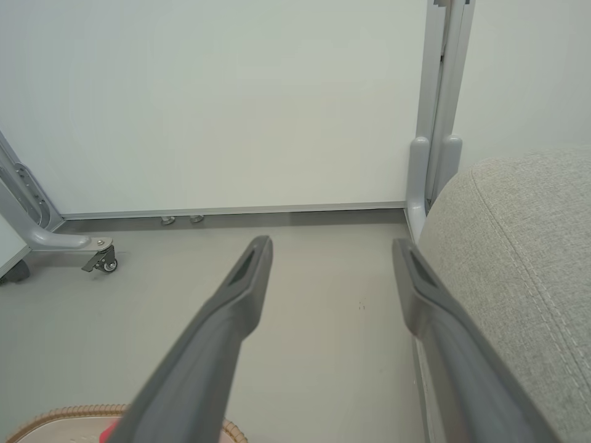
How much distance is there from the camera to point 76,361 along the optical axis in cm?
58.5

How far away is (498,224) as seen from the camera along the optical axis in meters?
0.24

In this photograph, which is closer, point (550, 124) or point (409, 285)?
point (409, 285)

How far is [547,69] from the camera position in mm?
496

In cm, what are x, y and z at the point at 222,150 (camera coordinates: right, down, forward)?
(-16.2, -15.8, 68.8)

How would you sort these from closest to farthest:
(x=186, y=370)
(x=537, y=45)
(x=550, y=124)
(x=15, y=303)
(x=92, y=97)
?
(x=186, y=370)
(x=537, y=45)
(x=550, y=124)
(x=92, y=97)
(x=15, y=303)

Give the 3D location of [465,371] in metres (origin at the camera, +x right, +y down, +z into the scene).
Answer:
(0.035, 0.031, 0.059)

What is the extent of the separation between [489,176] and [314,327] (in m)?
0.40

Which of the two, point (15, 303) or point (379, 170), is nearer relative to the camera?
point (379, 170)

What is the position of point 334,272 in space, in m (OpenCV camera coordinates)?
(0.086, 0.113, 0.655)

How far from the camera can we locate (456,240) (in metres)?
0.27

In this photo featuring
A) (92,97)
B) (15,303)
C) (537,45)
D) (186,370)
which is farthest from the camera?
(15,303)

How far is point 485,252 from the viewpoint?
233 mm

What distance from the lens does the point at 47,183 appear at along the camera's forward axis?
0.81 meters

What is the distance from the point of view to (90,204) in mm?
831

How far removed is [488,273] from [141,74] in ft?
2.24

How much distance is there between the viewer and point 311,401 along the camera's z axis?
45.8 cm

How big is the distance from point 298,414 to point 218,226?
540 mm

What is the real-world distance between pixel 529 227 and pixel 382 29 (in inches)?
17.72

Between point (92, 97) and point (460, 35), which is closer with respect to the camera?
point (460, 35)

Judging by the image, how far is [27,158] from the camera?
0.77m

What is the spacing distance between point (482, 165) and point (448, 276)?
136 mm

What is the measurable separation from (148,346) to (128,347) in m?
0.04
